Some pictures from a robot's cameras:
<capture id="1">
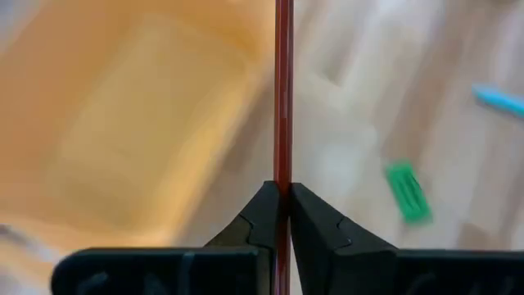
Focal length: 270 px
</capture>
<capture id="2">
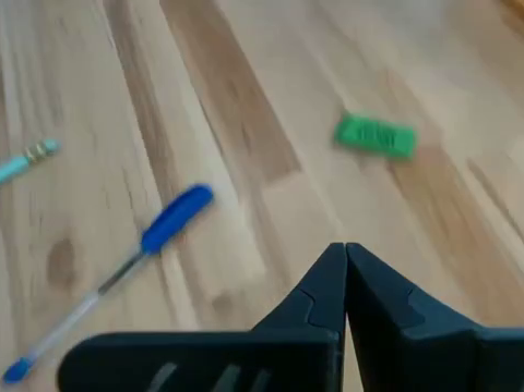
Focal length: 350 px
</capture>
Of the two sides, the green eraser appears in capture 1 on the right.
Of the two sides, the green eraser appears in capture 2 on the right.
